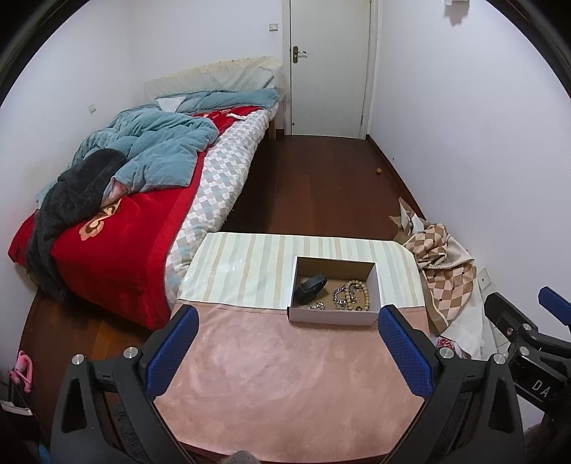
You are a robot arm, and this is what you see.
Checking the point at (x=121, y=261) against the point at (x=136, y=157), the one with less depth is the point at (x=121, y=261).
From the point at (x=121, y=261) to the point at (x=381, y=85) it is 94 inches.
The point at (x=187, y=262) sits 21 inches from the camera.
Ranking the point at (x=381, y=85) and the point at (x=159, y=258) by depth, the farther comes out as the point at (x=381, y=85).
